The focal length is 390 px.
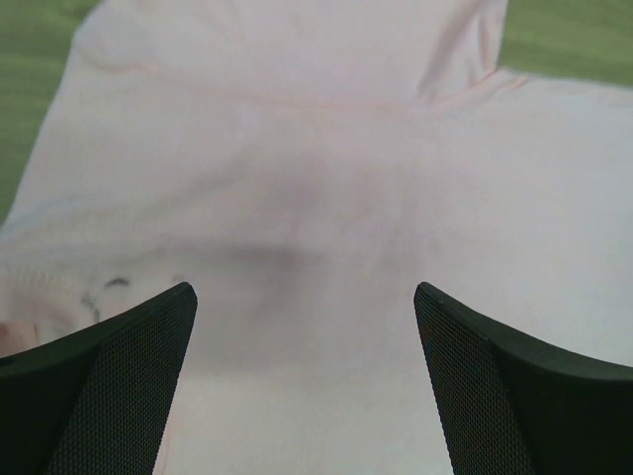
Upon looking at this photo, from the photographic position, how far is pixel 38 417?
0.068 metres

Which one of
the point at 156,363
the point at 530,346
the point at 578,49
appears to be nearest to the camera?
the point at 530,346

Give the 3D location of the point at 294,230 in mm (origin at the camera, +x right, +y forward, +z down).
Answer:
(-14, 214, -7)

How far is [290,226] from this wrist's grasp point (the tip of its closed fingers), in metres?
0.071

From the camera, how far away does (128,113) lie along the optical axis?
19.4 centimetres

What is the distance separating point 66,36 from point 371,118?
15.7cm

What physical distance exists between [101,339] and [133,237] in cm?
12.3

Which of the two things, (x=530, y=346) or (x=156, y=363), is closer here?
(x=530, y=346)

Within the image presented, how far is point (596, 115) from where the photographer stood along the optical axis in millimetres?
235

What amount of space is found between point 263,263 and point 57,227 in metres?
0.106

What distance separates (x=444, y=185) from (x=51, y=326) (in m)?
0.227

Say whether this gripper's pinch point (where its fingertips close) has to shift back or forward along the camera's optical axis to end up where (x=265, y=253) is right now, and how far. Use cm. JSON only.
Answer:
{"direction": "forward", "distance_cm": 6.4}

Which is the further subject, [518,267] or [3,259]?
[518,267]

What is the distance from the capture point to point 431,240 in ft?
0.747

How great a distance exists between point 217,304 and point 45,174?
108mm

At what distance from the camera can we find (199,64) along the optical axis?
19.7cm

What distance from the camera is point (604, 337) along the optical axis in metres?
0.255

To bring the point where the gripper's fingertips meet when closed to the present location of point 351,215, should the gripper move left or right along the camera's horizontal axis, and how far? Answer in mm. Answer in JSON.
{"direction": "right", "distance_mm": 25}

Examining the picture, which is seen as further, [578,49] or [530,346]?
[578,49]

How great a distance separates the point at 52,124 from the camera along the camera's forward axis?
0.621ft

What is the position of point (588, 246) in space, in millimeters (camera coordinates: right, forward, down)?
(173, 245, 3)

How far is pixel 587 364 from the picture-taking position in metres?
0.071

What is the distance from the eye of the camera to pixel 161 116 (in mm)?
197

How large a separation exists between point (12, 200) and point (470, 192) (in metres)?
0.245

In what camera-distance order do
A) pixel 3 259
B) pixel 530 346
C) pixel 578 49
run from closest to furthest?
pixel 530 346
pixel 3 259
pixel 578 49

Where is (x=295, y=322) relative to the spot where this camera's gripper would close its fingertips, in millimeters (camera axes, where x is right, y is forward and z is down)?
(-7, 71, 27)

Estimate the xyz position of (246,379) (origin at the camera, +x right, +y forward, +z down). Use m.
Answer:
(-0.041, 0.220, 0.078)
